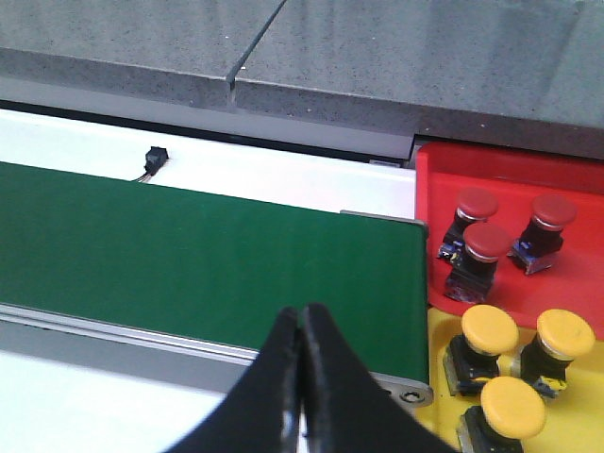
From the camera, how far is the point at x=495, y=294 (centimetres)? I'd say 43.7 cm.
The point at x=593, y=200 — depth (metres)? 0.543 m or so.
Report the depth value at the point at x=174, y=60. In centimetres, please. The depth is 56.8 cm.
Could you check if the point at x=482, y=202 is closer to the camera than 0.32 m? No
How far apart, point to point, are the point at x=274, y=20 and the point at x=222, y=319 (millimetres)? My estimate is 499 mm.
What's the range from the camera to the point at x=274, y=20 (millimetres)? 680 mm or so.
